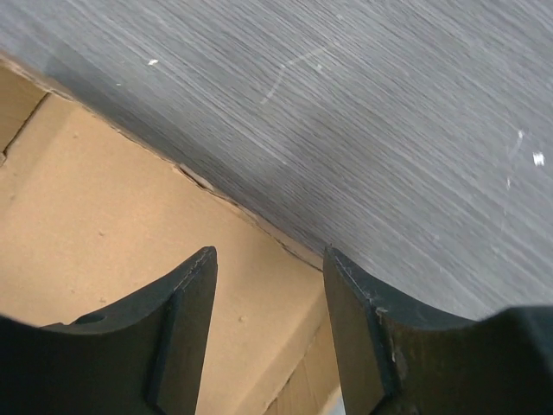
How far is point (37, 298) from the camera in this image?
23.8 centimetres

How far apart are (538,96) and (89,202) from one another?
305 mm

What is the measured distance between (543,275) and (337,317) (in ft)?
0.61

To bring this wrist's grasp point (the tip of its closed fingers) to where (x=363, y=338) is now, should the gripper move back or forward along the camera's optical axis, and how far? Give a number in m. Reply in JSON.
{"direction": "back", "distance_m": 0.066}

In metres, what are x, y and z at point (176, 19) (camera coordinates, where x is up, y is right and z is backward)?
(0.129, -0.064, -0.226)

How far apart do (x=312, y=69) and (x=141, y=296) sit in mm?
186

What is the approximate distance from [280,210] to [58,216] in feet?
0.51

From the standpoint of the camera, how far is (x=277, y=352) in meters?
0.23

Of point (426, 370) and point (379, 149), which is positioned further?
point (379, 149)

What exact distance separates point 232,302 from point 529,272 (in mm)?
198

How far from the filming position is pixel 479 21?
21.5 centimetres

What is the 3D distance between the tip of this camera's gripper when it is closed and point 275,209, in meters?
0.08

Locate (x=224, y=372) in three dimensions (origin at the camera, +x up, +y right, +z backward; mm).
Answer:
(-111, -33, -234)

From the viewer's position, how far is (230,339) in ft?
0.76

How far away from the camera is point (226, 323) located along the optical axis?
232 mm

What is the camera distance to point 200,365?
4.66 inches

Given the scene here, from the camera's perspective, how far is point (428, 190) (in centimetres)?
22.2

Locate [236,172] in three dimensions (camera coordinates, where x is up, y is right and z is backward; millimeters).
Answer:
(26, -24, -228)

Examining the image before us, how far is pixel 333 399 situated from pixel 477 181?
0.16 metres

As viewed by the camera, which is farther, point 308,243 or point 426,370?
point 308,243

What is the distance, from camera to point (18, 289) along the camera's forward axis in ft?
0.78

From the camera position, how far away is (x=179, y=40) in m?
0.23

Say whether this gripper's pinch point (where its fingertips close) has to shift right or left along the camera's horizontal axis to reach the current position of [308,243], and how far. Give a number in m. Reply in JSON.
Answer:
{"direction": "right", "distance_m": 0.027}

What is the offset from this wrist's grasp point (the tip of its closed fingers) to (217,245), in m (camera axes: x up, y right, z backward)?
(-0.006, -0.035, -0.081)
